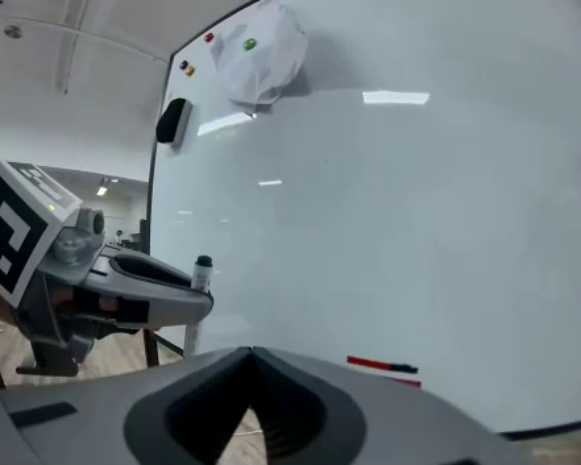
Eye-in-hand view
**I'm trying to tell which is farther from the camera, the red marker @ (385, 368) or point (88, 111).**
point (88, 111)

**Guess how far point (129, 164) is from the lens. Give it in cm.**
249.2 cm

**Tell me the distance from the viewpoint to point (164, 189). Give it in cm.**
42.0 cm

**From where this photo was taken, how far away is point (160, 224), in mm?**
418 mm

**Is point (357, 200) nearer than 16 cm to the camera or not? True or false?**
false

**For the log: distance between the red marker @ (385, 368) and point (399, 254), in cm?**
14.7 cm

